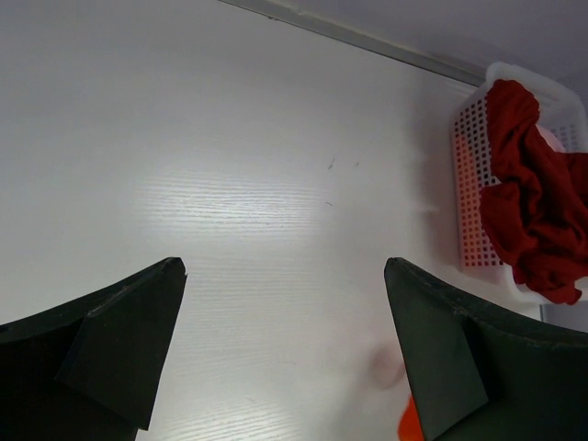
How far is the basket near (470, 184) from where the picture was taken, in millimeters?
546 millimeters

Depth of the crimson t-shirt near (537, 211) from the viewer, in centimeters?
47.2 centimeters

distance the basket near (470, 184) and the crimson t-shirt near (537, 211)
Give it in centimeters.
10.2 centimeters

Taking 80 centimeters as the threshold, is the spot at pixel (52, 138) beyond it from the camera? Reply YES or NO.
NO

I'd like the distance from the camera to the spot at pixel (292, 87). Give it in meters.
0.476 meters

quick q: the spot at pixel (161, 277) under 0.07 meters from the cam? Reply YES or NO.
NO

